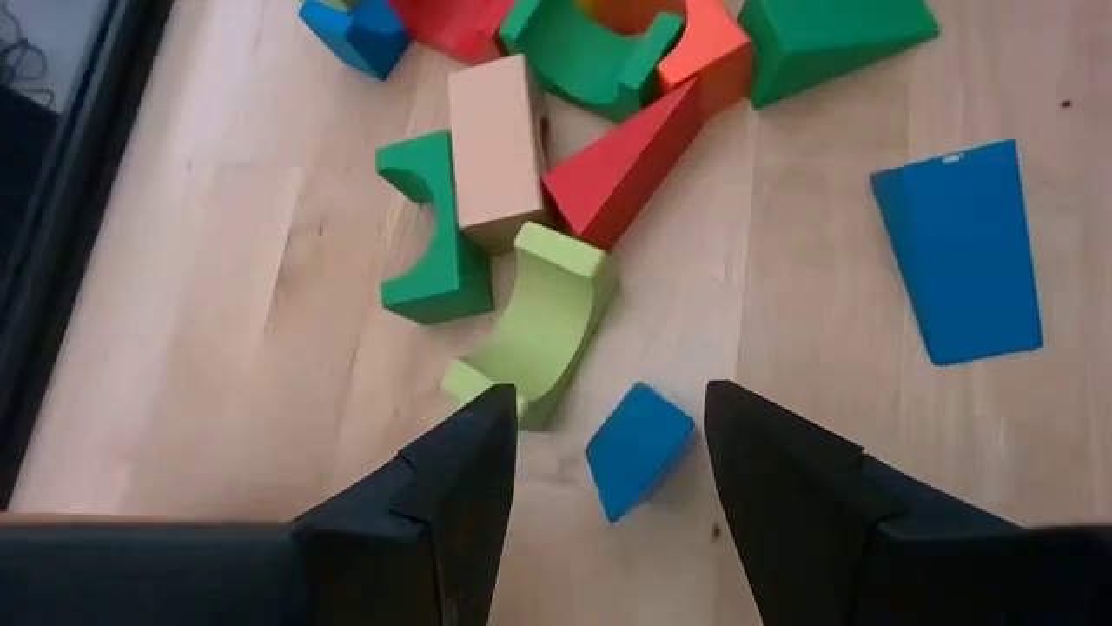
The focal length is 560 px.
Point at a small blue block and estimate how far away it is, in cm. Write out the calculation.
Pixel: (638, 446)
Edges: (599, 495), (672, 404)
Size in the image = √((672 − 599)² + (495 − 404)²) = 117 px
Physical size ≈ 3.4 cm
Distance from the camera = focal length × physical size / size in the image = 560 × 3.4 / 117 = 16.3 cm
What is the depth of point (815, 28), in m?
0.181
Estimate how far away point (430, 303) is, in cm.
19.1
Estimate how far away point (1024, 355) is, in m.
0.161
